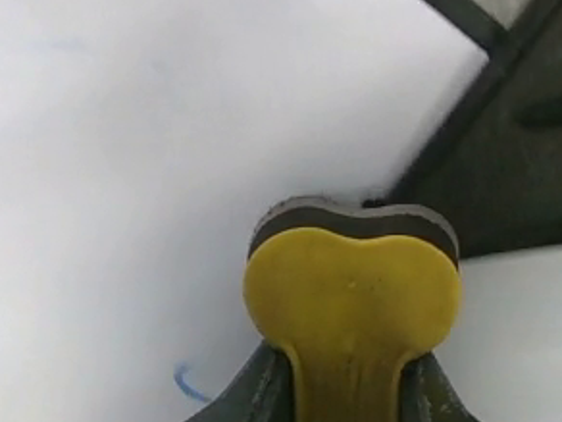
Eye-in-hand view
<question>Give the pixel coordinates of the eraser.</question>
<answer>(351, 295)</answer>
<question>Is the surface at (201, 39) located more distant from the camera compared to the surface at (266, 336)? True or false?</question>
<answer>true</answer>
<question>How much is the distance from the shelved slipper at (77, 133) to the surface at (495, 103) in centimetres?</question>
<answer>not in frame</answer>
